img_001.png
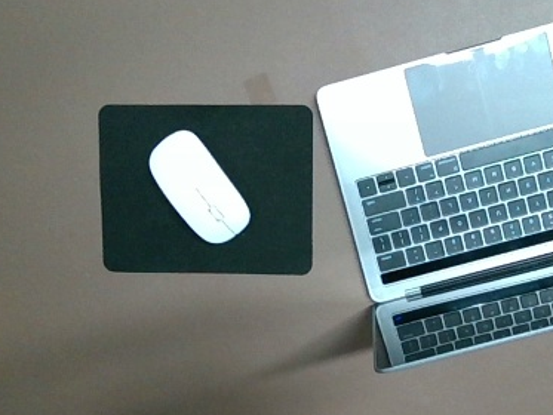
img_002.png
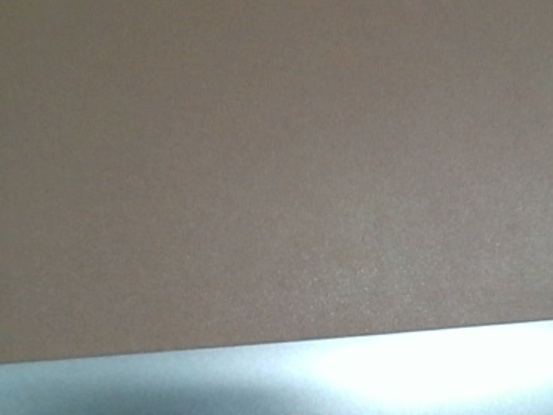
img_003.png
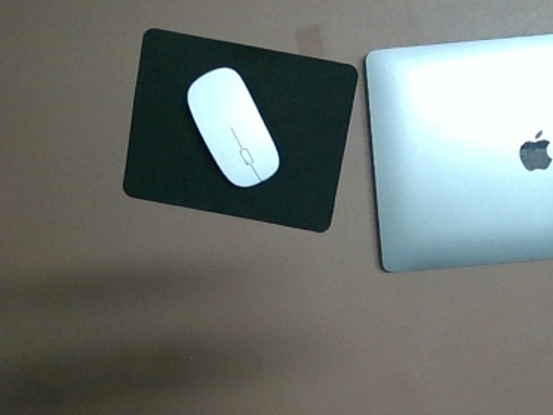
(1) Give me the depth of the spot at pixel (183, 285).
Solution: 584 mm
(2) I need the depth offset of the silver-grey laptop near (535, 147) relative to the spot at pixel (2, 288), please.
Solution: -87 mm
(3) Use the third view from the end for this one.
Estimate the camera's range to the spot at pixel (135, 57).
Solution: 567 mm
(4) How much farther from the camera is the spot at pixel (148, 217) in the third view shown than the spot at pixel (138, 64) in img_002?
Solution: 383 mm
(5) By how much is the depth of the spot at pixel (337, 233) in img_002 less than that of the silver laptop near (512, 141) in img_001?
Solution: 329 mm
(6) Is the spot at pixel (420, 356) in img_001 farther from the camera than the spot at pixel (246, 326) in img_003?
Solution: no
